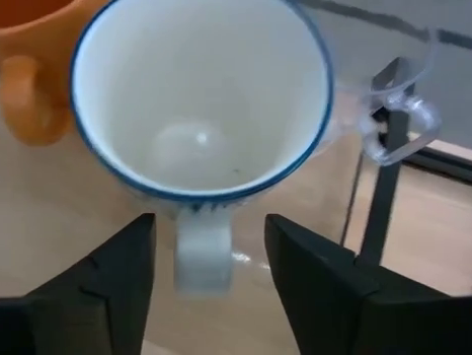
How far past the fingertips, in the pointing direction, is the orange mug at column 14, row 28? (Unit: centimeters) No need to be exact.
3 centimetres.
is the orange mug at column 14, row 28 on the gripper's right side
Return a boolean.
False
